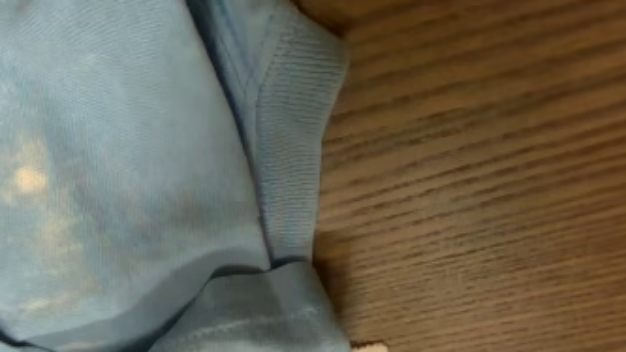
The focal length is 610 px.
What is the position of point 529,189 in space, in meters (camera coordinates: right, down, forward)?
(0.058, 0.004, 0.176)

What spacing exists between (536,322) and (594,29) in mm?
90

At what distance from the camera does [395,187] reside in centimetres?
17.6

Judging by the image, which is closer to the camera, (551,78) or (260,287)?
(551,78)

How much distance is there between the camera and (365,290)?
193 mm

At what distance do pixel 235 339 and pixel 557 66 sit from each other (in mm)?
120

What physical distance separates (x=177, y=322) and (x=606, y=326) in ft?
0.443

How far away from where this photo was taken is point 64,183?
17.7cm

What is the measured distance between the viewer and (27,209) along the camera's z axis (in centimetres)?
18.2

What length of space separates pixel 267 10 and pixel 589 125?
8.6 cm

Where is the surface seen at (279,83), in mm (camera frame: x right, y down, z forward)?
(-10, -24, 162)

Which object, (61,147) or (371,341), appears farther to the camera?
(371,341)

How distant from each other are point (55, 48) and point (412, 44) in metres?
0.092

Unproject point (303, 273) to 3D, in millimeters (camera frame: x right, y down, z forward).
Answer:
(-3, 30, 187)

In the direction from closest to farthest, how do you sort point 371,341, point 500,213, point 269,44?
point 269,44 → point 500,213 → point 371,341

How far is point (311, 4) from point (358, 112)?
30 mm

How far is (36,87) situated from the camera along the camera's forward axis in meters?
0.162

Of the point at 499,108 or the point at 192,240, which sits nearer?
the point at 499,108

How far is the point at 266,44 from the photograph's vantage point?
0.514 feet

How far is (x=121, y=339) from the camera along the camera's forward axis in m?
0.210

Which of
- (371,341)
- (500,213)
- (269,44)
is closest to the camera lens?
(269,44)

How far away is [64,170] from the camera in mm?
175

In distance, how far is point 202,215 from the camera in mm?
181
